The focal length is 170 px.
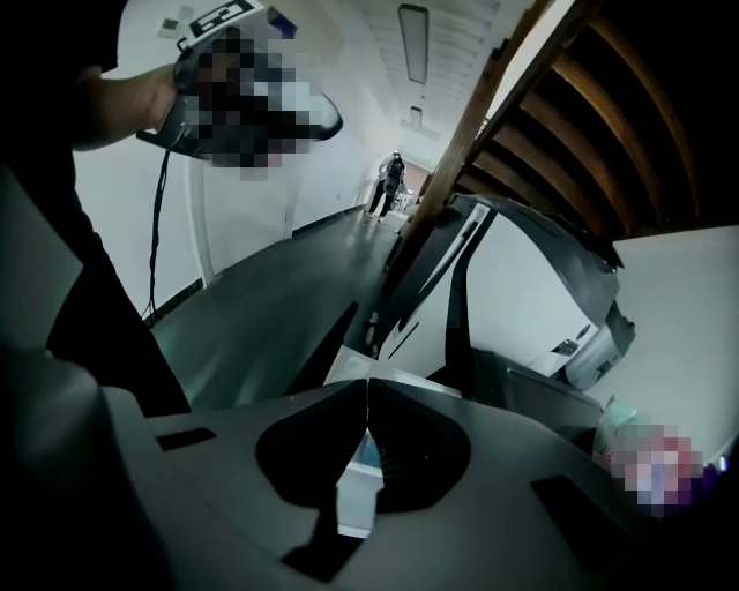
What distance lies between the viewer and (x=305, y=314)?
4.170 ft

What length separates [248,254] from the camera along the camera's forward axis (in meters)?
1.504

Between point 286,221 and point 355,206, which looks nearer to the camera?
point 286,221

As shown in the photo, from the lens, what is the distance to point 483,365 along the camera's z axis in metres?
0.167

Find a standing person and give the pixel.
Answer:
[390,174]

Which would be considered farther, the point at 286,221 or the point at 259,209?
the point at 286,221

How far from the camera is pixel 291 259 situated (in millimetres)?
1725

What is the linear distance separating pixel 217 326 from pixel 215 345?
0.149 meters

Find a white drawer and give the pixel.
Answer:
(359,466)

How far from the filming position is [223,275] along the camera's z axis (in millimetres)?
1236

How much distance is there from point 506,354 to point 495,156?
1.349 meters

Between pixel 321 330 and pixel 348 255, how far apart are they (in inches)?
48.34

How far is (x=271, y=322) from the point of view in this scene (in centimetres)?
111.3

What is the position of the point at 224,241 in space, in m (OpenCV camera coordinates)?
(-1.175, -0.433, 1.161)

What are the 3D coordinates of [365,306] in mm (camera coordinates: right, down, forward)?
(-19, 110, 1562)

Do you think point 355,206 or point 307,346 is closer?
point 307,346

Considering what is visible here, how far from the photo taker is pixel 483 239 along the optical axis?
1.372 ft

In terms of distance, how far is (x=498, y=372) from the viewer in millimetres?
163

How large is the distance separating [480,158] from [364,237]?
2.109 m
